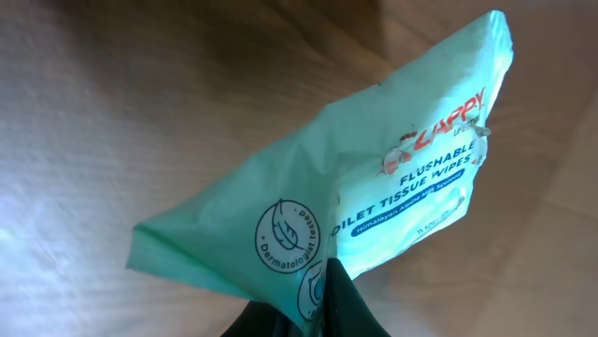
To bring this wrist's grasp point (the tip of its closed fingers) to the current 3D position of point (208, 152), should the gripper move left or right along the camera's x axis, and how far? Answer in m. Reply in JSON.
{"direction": "left", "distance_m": 0.050}

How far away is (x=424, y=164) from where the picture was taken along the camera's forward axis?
0.310 ft

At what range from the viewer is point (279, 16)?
0.16 meters

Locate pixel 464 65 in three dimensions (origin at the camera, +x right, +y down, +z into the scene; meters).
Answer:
(0.050, -0.031, 0.092)

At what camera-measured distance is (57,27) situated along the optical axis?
0.376 ft

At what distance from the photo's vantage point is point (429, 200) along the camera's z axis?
10.4 cm

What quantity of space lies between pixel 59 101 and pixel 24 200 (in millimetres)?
46

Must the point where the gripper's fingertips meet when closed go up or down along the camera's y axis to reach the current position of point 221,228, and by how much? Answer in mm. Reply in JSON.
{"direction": "up", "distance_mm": 21}

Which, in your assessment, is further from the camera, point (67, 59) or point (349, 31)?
point (349, 31)

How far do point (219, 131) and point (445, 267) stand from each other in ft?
1.27

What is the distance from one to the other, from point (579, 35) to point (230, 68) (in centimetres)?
49.4

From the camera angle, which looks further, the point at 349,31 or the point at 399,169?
the point at 349,31

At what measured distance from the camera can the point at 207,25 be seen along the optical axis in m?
0.14

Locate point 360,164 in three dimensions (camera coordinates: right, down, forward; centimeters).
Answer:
(1.6, -0.1, 8.4)

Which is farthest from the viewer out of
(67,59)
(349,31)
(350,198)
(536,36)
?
(536,36)

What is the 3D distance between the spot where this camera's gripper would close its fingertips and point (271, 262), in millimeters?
34

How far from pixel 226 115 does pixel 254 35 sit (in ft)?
0.15

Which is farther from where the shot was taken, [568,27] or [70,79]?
[568,27]

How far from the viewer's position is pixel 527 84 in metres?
0.37

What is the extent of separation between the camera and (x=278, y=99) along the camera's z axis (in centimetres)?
18.0

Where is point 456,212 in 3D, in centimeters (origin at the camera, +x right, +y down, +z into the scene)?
(6.0, 1.7, 11.7)

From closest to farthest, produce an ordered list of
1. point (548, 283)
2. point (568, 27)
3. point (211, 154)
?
1. point (211, 154)
2. point (568, 27)
3. point (548, 283)

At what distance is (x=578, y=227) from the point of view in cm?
61.2

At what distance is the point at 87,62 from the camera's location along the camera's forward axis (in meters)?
0.12

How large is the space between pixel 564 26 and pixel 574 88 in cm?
15.5

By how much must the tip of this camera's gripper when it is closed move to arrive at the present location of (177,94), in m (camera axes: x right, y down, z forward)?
(-0.060, -0.070, 0.052)

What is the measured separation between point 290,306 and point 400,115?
0.06 m
